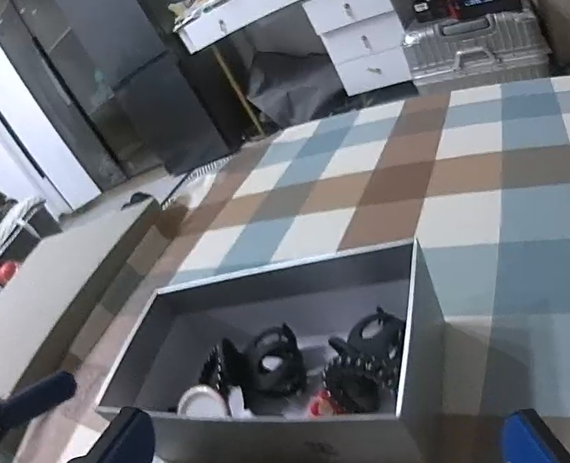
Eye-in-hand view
Operator: Depth reading at the spot at [237, 1]?
A. 165.2 centimeters B. 338.0 centimeters
Robot: A.
Operator: Depth reading at the spot at [147, 356]?
A. 25.8 centimeters B. 116.6 centimeters C. 54.8 centimeters
Robot: A.
Operator: Depth reading at the spot at [347, 212]?
A. 77.7 centimeters B. 54.3 centimeters C. 38.0 centimeters D. 111.3 centimeters
Robot: C.
